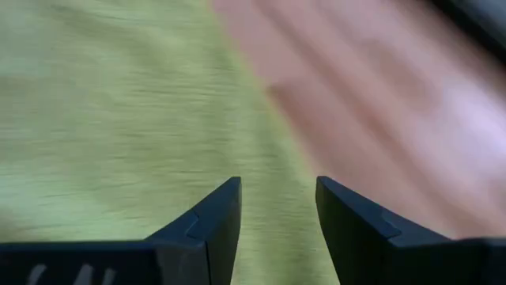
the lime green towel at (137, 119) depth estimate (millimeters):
164
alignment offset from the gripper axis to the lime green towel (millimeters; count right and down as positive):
[-86, -13]
